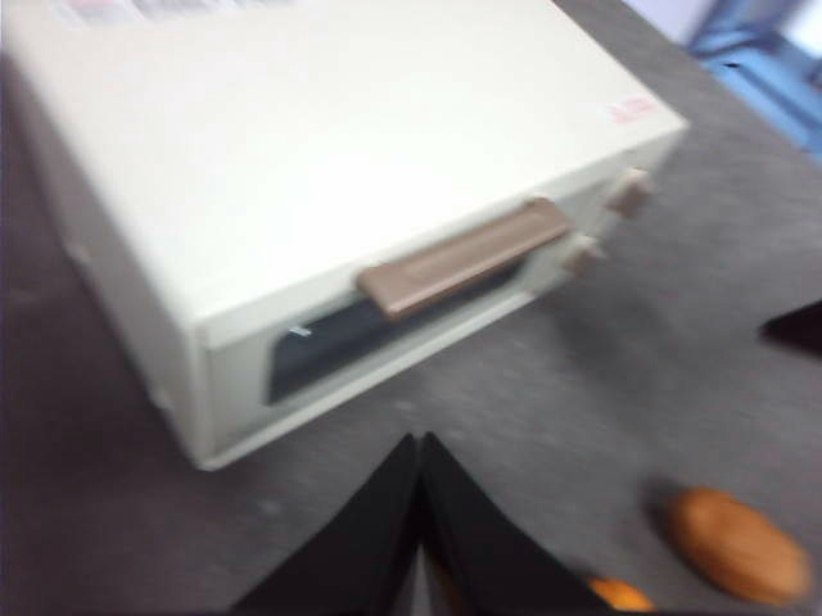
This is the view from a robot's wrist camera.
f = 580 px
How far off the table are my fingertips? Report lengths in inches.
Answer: 11.5
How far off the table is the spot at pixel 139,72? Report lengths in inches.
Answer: 8.1
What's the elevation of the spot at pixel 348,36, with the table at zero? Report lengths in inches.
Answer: 8.2
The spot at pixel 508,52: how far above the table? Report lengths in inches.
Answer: 8.3
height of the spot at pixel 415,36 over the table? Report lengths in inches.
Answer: 8.2
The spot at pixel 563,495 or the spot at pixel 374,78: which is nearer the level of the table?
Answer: spot at pixel 563,495
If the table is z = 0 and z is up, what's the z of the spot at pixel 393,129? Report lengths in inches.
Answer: 8.2
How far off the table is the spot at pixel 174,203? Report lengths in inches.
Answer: 8.1
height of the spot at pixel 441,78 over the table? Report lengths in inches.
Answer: 8.2
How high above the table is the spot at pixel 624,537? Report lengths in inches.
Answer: 0.0
